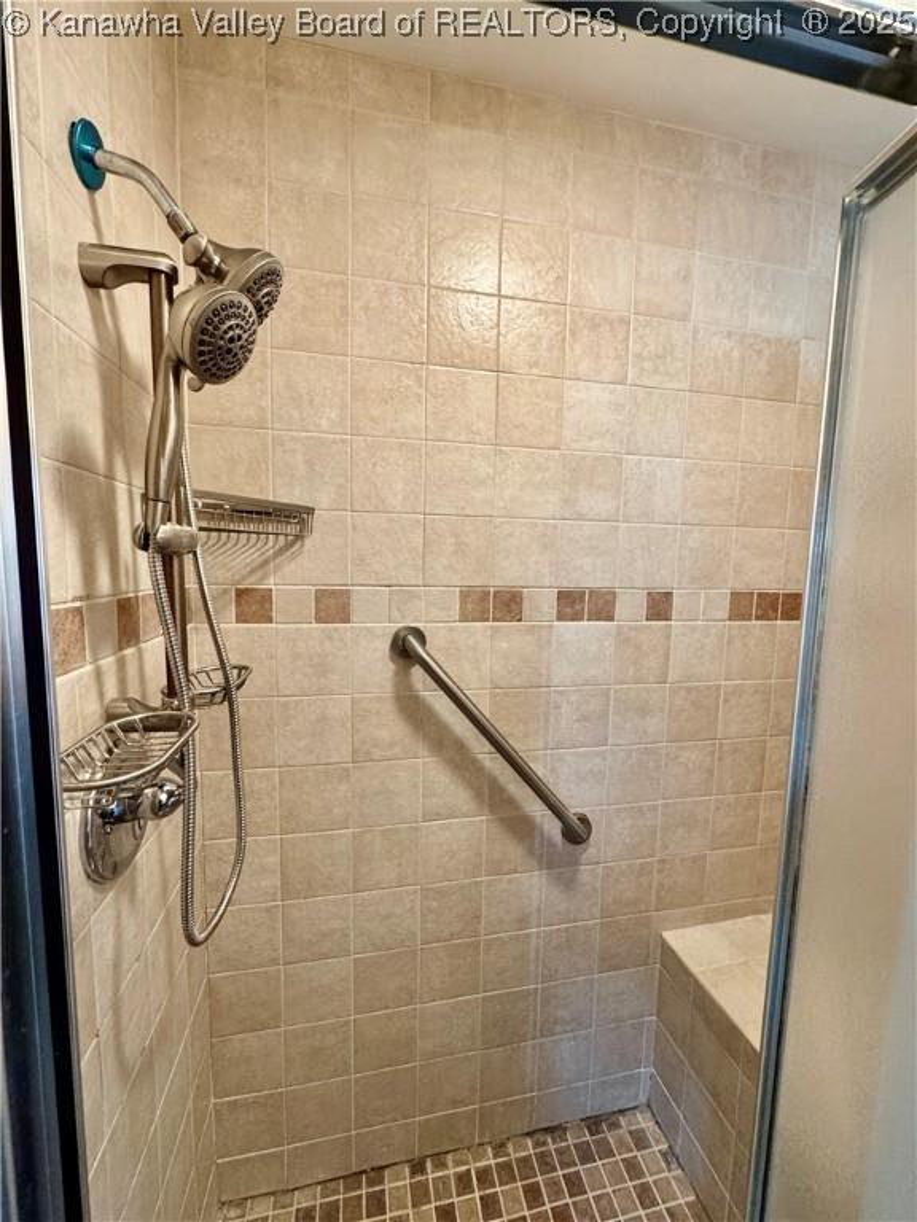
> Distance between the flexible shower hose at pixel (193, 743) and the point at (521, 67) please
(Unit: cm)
126.8 cm
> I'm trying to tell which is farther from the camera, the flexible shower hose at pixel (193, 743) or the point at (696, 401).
the point at (696, 401)
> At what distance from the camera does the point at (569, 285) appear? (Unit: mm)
1224 mm
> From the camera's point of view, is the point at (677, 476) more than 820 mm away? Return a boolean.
true
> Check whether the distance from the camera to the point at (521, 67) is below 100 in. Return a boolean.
true
